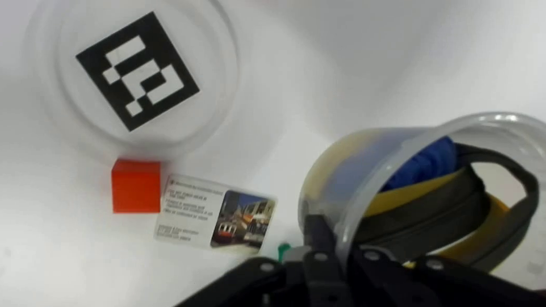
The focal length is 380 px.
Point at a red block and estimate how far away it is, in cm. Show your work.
Position in the image: (137, 187)
Edge pixels: (135, 213), (136, 160)
Span in pixels = sqrt((136 - 135)^2 + (213 - 160)^2) = 53 px
True span ≈ 3.6 cm
Distance from the camera = focal length * true span / span in pixels = 380 * 3.6 / 53 = 25.8 cm
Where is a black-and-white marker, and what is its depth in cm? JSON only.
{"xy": [138, 70], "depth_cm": 24.6}
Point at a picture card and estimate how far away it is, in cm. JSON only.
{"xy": [216, 213], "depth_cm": 29.3}
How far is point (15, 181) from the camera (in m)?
0.255
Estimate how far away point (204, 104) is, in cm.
26.3
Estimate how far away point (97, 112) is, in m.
0.250
